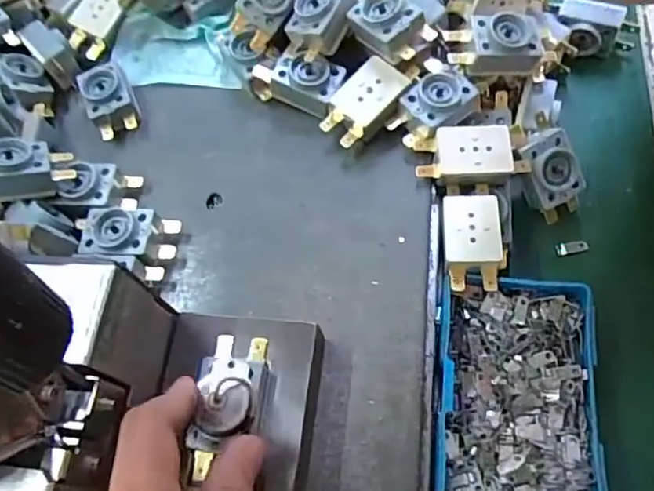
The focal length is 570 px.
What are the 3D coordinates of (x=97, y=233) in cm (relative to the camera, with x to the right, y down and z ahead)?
(-12.0, -0.6, 29.8)

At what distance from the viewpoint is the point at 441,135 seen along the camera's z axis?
0.300m

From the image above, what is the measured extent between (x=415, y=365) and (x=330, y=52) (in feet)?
0.577

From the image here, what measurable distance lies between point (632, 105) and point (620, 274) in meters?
0.113

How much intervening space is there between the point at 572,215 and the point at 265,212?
6.79 inches

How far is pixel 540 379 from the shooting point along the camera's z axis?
0.275 meters

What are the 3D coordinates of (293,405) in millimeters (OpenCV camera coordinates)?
(-14, 67, 240)

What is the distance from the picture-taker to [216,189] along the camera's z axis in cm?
32.5

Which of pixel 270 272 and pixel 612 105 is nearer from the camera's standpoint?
pixel 270 272

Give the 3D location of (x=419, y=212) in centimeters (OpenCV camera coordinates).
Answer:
(4.9, -1.7, 30.0)

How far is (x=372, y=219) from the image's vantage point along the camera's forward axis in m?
0.302

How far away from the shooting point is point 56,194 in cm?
31.0

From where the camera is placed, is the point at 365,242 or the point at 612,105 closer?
the point at 365,242

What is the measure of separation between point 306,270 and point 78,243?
0.121m

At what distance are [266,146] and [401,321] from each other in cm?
13.2

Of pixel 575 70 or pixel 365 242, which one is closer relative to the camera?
pixel 365 242

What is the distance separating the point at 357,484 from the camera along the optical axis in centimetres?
24.8

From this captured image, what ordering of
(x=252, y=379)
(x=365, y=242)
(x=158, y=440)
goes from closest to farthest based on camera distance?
(x=158, y=440), (x=252, y=379), (x=365, y=242)

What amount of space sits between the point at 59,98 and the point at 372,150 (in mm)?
206

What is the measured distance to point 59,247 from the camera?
0.965 ft

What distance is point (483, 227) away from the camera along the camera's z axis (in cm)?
28.5

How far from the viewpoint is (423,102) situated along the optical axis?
303 millimetres

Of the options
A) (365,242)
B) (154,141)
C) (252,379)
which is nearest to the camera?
(252,379)
